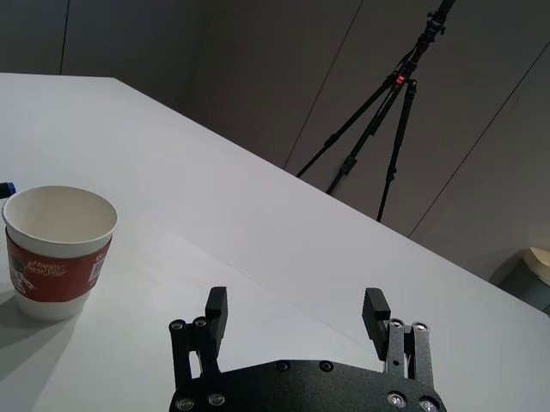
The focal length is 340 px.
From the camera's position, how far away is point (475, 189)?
5.503 ft

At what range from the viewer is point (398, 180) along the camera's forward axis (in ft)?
5.883

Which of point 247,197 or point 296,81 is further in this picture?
point 296,81

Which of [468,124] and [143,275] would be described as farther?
[468,124]

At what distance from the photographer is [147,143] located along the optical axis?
85.6cm

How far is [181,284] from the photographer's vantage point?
48.9cm

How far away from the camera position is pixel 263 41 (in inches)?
71.43

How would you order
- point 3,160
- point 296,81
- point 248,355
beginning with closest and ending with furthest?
point 248,355
point 3,160
point 296,81

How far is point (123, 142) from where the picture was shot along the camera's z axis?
81.7cm

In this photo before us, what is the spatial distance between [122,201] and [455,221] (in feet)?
5.597

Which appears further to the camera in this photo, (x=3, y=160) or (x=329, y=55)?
(x=329, y=55)

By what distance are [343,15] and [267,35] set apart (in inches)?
16.40

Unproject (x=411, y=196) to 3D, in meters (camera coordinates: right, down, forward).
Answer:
(0.722, -0.058, 1.811)

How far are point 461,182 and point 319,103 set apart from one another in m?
0.837

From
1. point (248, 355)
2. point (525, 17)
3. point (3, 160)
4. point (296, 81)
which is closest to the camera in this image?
point (248, 355)

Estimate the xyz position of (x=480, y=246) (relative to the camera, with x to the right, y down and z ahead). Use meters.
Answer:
(1.097, 0.210, 1.802)

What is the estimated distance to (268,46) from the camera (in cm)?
181.4

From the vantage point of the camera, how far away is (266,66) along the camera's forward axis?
73.44 inches

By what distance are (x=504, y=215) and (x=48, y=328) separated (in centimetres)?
191.9

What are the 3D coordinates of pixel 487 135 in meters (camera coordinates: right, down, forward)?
(0.972, -0.336, 1.543)

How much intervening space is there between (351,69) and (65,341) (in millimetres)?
1666

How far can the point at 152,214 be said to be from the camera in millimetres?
614

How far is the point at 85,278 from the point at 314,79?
1.654 meters
